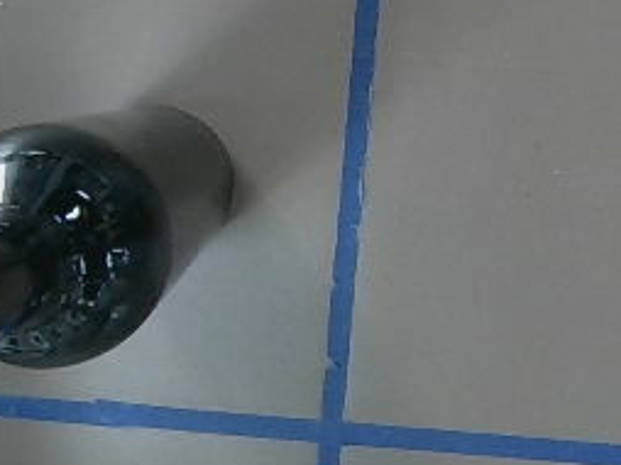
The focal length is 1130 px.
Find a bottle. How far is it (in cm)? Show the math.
Location: (59, 226)
Endpoints: (6, 130), (54, 364)
Span in pixels = √((54 − 6)² + (364 − 130)²) = 239 px
Actual span ≈ 6.9 cm
Depth = focal length × actual span ÷ span in pixels = 1130 × 6.9 ÷ 239 = 32.6 cm
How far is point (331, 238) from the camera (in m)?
0.483
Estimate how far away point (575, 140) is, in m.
0.478
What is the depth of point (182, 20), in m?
0.476
